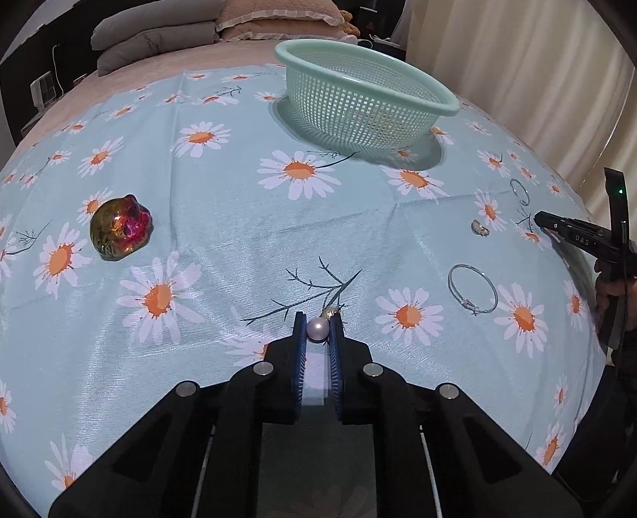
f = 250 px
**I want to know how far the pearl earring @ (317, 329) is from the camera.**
4.6 inches

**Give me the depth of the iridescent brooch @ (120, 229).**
4.5 inches

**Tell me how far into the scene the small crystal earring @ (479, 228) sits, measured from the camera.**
7.7 inches

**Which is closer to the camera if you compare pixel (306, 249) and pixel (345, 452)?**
pixel (345, 452)

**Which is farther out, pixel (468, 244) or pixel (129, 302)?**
pixel (468, 244)

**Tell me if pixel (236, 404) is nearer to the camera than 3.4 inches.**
yes

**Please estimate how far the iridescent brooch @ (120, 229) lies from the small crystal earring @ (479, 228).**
11.0 inches

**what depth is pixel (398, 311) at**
5.2 inches

